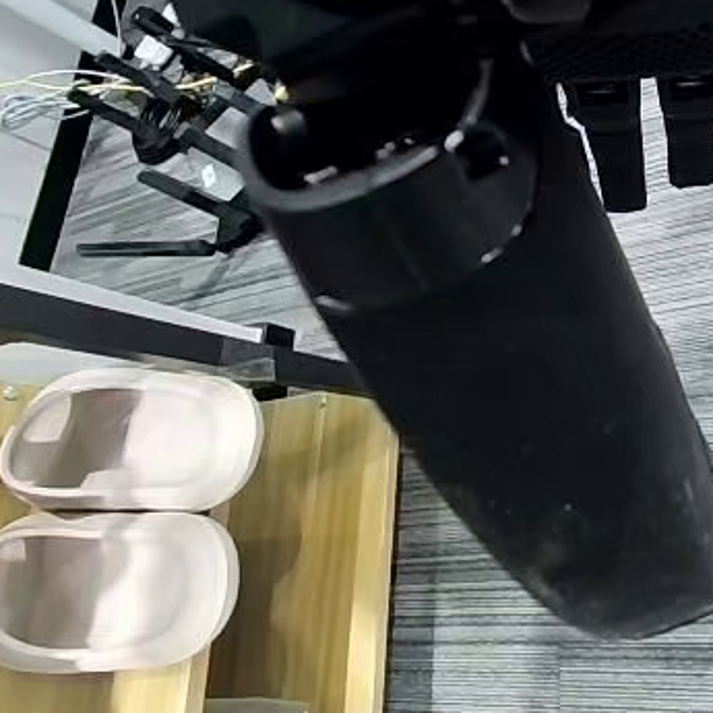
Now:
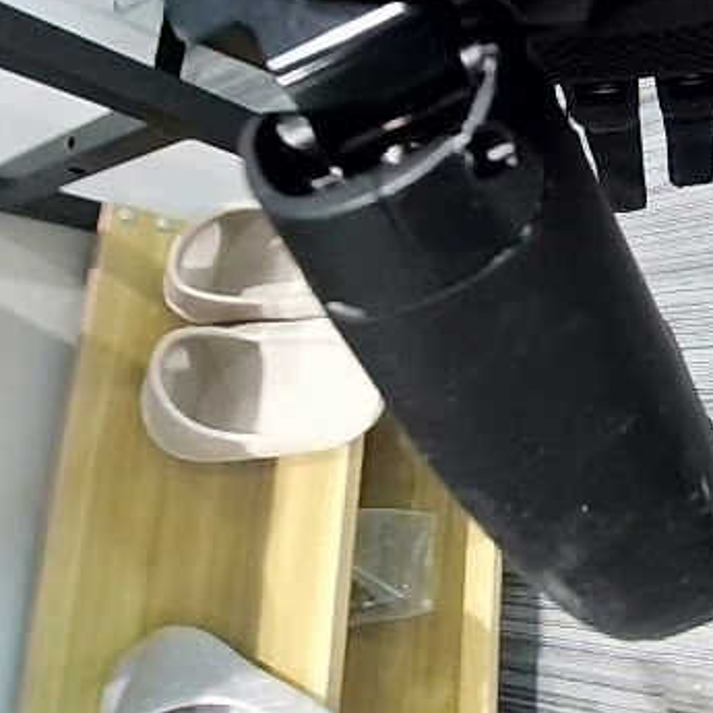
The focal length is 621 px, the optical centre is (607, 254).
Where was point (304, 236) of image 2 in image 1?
on the gripper
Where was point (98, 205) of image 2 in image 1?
out of view
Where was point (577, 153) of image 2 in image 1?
on the gripper
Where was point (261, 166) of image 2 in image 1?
on the gripper
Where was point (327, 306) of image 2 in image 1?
on the gripper
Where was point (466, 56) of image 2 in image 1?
moved
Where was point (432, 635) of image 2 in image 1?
out of view
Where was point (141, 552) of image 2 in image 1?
out of view
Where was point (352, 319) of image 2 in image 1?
on the gripper
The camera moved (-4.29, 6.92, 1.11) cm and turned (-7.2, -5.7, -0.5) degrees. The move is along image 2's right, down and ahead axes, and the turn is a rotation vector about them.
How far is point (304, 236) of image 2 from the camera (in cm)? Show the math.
In image 1: it moves with the camera, so can't triangulate
Depth ≈ 5.9 cm
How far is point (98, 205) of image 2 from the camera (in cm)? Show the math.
In image 1: out of view, so can't triangulate
Depth ≈ 50.3 cm
